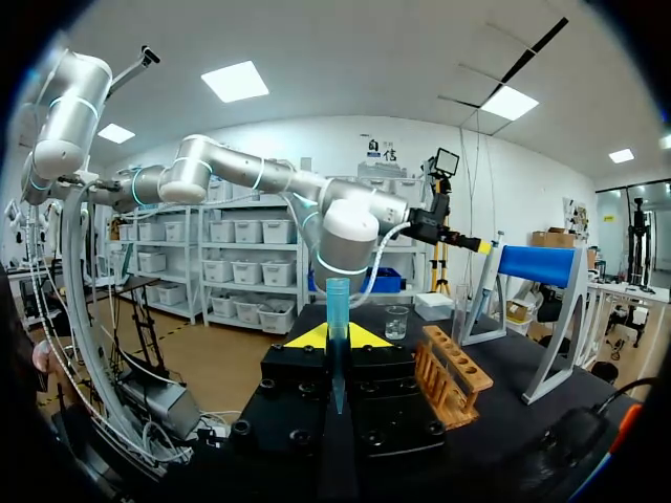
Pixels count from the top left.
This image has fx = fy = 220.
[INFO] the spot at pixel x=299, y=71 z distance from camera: 65.2in.
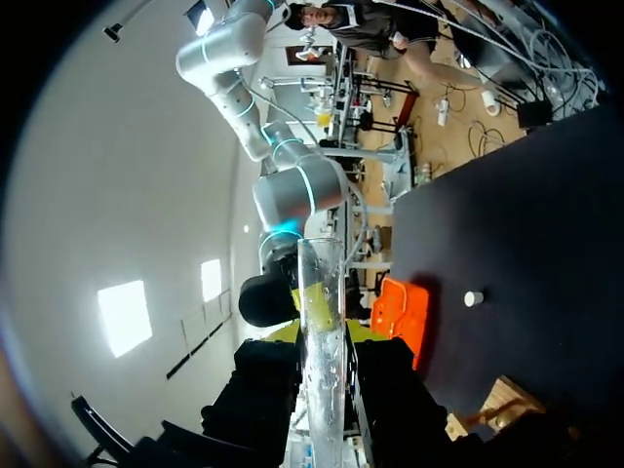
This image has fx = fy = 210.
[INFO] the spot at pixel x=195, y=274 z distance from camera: 96.9in.
